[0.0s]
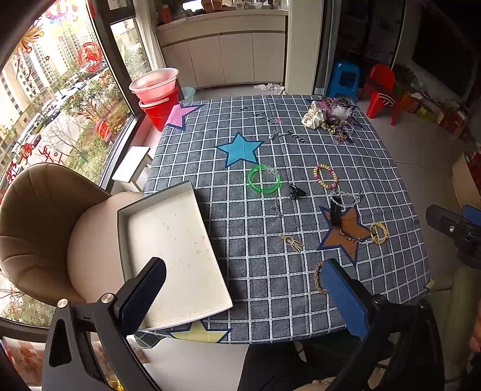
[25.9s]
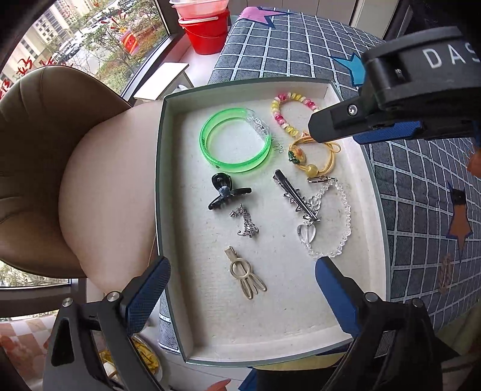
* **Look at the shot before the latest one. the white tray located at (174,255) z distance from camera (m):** 0.37
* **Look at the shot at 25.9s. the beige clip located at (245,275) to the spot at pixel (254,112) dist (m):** 0.17
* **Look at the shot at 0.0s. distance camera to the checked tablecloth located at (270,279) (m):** 0.34
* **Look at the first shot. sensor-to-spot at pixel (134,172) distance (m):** 0.99
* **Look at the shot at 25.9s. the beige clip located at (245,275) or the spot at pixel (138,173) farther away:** spot at pixel (138,173)
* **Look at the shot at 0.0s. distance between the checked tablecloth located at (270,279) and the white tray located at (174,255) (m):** 0.20
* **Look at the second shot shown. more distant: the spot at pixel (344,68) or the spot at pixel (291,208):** spot at pixel (344,68)
